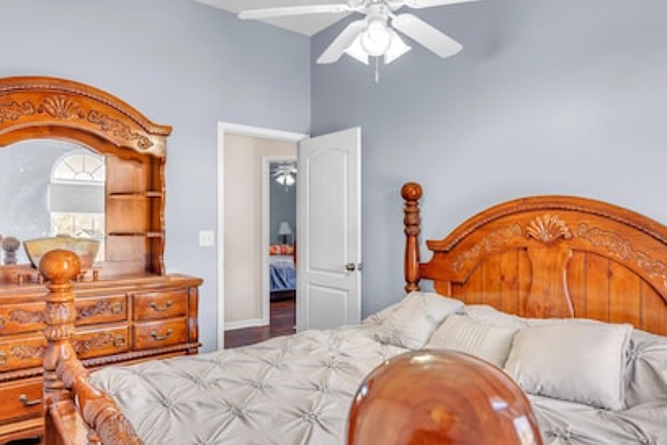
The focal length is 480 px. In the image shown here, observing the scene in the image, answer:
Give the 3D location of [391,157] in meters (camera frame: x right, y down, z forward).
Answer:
(0.45, -0.50, 3.67)

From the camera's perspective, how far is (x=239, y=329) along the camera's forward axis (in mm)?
5856

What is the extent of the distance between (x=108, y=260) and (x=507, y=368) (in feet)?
9.50

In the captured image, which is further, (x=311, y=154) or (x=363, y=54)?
(x=311, y=154)

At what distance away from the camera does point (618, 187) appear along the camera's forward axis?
242cm

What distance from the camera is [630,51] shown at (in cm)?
237

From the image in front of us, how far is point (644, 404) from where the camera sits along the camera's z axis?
170 centimetres

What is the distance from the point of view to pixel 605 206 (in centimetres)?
241

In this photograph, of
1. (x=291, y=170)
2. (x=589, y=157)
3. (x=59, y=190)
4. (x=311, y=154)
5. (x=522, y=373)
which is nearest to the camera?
(x=522, y=373)

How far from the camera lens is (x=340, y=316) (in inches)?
155

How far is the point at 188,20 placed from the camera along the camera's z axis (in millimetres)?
3830

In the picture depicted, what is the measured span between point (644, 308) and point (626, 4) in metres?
1.51

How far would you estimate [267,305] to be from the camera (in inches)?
243

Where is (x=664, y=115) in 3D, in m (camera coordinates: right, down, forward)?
(1.57, -0.51, 2.26)

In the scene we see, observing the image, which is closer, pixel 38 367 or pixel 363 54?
pixel 363 54

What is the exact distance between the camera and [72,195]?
342 cm

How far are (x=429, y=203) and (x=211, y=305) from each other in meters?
1.93

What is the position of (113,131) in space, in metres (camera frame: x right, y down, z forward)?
(-1.49, -0.62, 3.26)

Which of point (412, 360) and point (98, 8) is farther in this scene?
point (98, 8)

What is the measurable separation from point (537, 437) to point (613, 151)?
8.33 ft

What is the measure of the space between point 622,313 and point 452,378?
2453 mm

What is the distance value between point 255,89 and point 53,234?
6.46ft

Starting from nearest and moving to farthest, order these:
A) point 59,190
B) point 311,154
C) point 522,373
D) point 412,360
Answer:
point 412,360 < point 522,373 < point 59,190 < point 311,154
